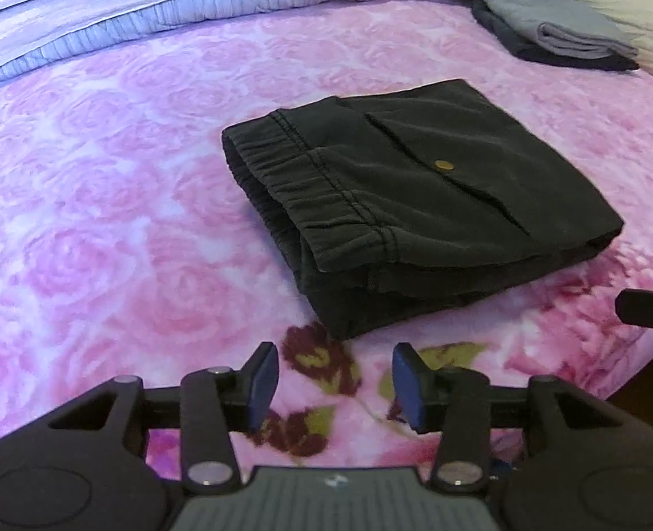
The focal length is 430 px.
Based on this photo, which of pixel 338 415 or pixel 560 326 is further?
pixel 560 326

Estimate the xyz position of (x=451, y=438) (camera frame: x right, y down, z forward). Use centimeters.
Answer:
(2.3, 3.2, 7.2)

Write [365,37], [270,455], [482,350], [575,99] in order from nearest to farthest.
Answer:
1. [270,455]
2. [482,350]
3. [575,99]
4. [365,37]

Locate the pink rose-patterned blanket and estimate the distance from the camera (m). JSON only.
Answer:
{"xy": [63, 206], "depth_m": 0.367}

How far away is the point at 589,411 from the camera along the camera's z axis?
0.251 feet

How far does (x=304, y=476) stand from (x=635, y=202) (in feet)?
1.66

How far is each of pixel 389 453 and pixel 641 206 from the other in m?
0.41

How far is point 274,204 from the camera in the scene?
307 mm

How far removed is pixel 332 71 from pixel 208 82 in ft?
0.58

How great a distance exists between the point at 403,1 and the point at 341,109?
69.2 centimetres

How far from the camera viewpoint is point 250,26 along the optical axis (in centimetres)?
69.4

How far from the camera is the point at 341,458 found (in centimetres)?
22.7

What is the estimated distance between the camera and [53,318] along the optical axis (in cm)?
28.2

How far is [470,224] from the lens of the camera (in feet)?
0.91

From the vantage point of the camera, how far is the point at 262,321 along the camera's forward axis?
0.29 m

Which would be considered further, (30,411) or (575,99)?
(575,99)

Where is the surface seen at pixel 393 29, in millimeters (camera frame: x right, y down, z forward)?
(122, -437, 709)

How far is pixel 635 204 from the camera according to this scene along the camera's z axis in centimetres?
40.1
